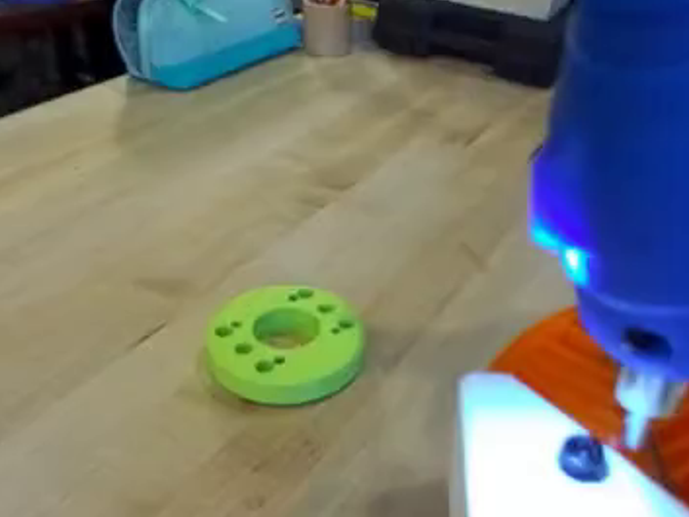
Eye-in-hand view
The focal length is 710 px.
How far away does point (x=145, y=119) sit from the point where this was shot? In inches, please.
27.2 inches, roughly.
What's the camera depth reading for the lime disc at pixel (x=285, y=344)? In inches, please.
It's roughly 16.5 inches from the lens.
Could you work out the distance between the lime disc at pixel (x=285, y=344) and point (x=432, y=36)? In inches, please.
approx 21.4 inches
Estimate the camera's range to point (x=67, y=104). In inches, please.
Maybe 28.2 inches.
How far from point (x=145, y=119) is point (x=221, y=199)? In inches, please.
roughly 6.6 inches
